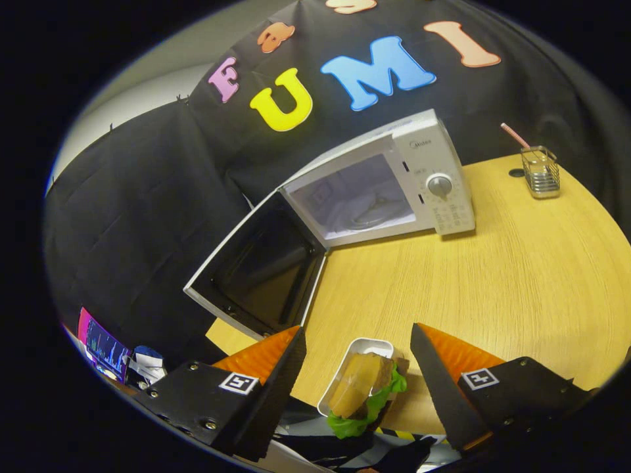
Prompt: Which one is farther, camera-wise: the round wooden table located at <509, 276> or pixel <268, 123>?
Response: Looking at the round wooden table located at <509, 276> and pixel <268, 123>, the one further back is pixel <268, 123>.

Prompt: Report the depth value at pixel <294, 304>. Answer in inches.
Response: Pixel <294, 304> has a depth from the camera of 16.4 inches.

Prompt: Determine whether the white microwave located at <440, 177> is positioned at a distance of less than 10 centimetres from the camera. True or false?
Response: false

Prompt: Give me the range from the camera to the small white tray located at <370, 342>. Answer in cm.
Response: The estimated depth of the small white tray located at <370, 342> from the camera is 24.9 centimetres.

